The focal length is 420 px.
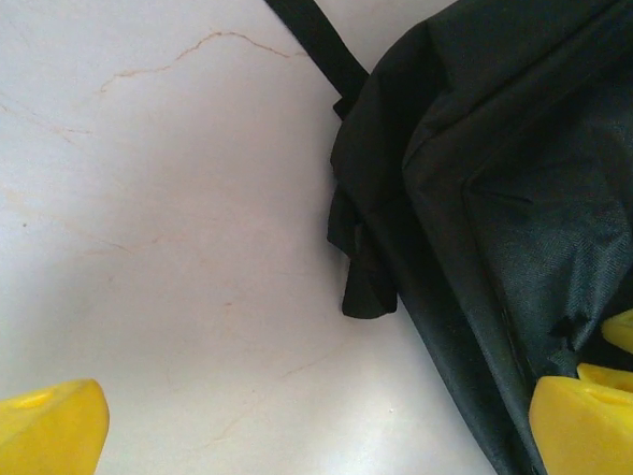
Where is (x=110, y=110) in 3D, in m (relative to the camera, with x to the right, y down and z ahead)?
(-0.084, -0.052, 0.171)

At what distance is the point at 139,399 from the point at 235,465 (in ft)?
0.17

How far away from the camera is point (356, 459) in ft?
0.70

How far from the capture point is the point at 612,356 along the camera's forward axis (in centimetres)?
22.4

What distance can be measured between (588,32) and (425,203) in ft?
0.42

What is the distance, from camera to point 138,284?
16.9cm

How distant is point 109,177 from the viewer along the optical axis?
168 mm

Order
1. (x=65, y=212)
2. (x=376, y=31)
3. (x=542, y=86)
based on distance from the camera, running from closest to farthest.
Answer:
(x=65, y=212) → (x=542, y=86) → (x=376, y=31)

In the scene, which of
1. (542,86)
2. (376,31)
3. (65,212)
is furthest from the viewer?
(376,31)

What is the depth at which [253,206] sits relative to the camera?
0.657 feet

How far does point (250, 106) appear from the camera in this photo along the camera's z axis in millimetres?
206

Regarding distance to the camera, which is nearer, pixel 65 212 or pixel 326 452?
pixel 65 212

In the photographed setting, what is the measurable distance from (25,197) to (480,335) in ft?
0.67

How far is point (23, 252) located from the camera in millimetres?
150

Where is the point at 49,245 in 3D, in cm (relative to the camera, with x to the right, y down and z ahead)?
(-9.9, 0.3, 15.4)

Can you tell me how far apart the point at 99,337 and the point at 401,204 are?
14.8cm

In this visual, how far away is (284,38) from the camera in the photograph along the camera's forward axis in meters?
0.22

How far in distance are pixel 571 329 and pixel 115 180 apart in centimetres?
23.0

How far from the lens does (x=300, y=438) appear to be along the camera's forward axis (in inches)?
7.86

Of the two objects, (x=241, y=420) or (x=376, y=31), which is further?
(x=376, y=31)

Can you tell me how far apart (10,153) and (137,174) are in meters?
0.04

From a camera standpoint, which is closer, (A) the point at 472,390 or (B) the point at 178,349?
(B) the point at 178,349

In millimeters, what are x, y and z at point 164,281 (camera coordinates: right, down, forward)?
(-63, 18, 175)
